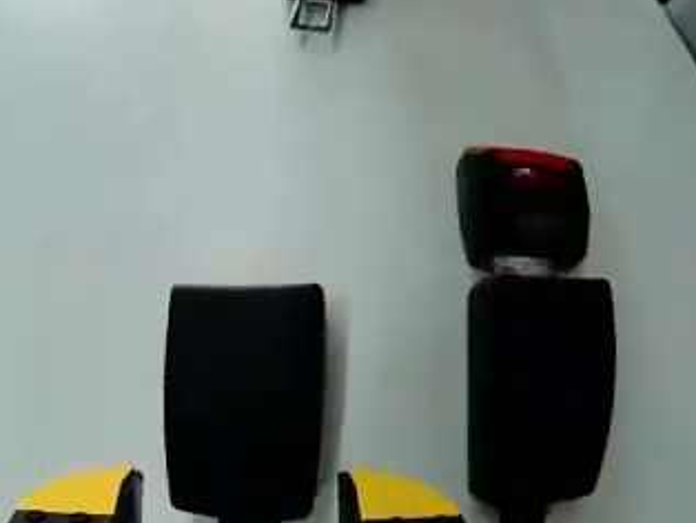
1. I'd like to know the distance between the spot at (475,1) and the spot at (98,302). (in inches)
10.0
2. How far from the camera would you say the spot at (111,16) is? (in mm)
226
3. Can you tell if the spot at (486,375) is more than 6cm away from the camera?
Yes
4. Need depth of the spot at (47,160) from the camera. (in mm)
187
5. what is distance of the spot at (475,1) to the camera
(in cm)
23.9
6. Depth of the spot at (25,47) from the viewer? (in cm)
21.8
